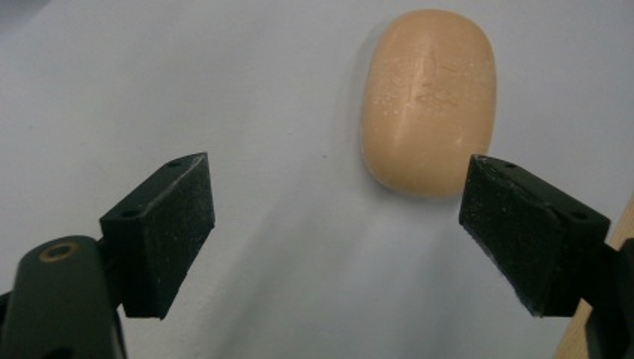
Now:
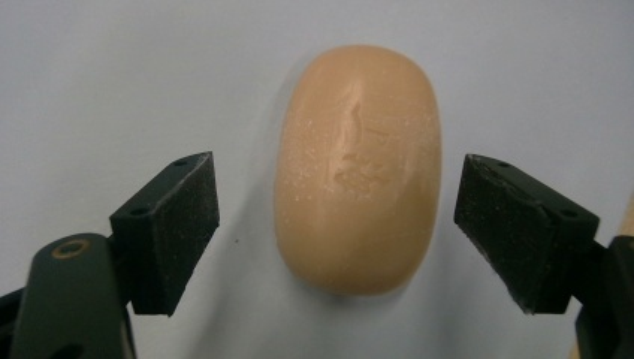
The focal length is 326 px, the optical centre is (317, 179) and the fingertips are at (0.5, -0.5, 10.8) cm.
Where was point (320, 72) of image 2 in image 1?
[403, 25]
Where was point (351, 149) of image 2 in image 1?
[429, 79]
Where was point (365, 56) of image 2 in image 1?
[439, 15]
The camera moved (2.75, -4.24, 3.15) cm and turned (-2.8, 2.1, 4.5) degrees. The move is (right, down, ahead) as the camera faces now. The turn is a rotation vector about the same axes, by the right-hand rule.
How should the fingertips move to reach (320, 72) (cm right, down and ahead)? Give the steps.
Match in image 1: (403, 25)
Lens distortion: small
With the camera's turn undone = (403, 25) rotated by (2.8, -2.1, -4.5) degrees = (379, 0)
Disparity in y = 0 - 72 = -72 px
Pixels from centre = 0 - 179 = -179 px
Depth = (focal length * move down - pixels from centre * move ahead) / disparity = (326 * (-4.24) - (-179) * 3.15) / (-72) = (-1382.24 - (-563.85)) / (-72) = -818.39 / (-72) = 11.4 cm
Right of the camera = (x - centre x) * depth / focal length = (320 - 317) * 11.4 / 326 = 0.1 cm
Down from the camera = (y - centre y) * depth / focal length = (72 - 179) * 11.4 / 326 = -3.7 cm
From the fingertips = (right, down, depth) - fingertips = (0.1, -3.7, 11.4) - (0.5, -0.5, 10.8) = (-0.4, -3.2, 0.6) cm
Would closing now pinch that exact spot? no
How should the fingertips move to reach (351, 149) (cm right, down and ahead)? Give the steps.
Match in image 1: (429, 79)
Lens distortion: small
With the camera's turn undone = (429, 79) rotated by (2.8, -2.1, -4.5) degrees = (409, 54)
Disparity in y = 54 - 149 = -95 px
Pixels from centre = 54 - 179 = -125 px
Depth = (focal length * move down - pixels from centre * move ahead) / disparity = (326 * (-4.24) - (-125) * 3.15) / (-95) = (-1382.24 - (-393.75)) / (-95) = -988.49 / (-95) = 10.4 cm
Right of the camera = (x - centre x) * depth / focal length = (351 - 317) * 10.4 / 326 = 1.1 cm
Down from the camera = (y - centre y) * depth / focal length = (149 - 179) * 10.4 / 326 = -1.0 cm
From the fingertips = (right, down, depth) - fingertips = (1.1, -1.0, 10.4) - (0.5, -0.5, 10.8) = (0.6, -0.5, -0.4) cm
Would closing now pinch that exact spot? yes
